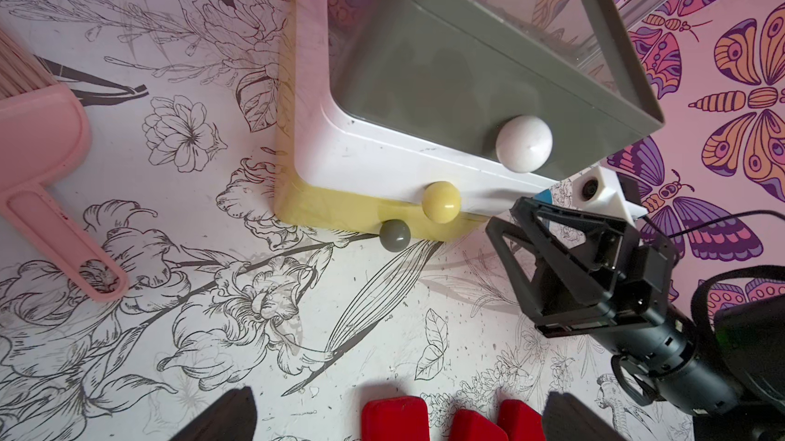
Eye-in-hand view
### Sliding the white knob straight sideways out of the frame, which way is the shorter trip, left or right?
right

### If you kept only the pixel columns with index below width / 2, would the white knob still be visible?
no

